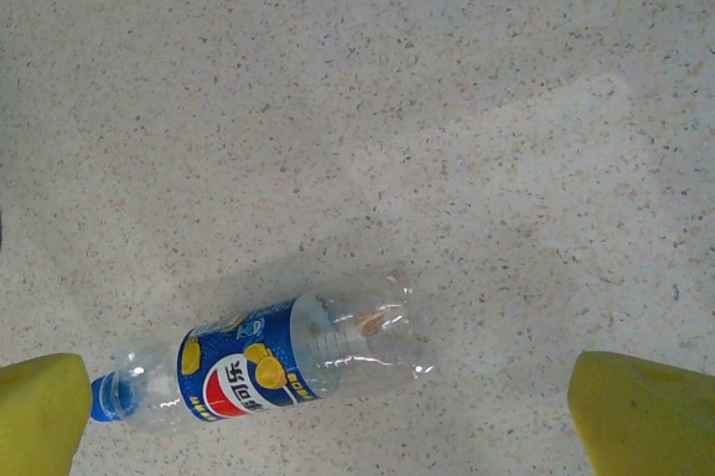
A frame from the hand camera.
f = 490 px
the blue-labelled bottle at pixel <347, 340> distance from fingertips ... 20.6 centimetres.
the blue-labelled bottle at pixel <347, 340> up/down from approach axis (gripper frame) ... 13.4 centimetres down.
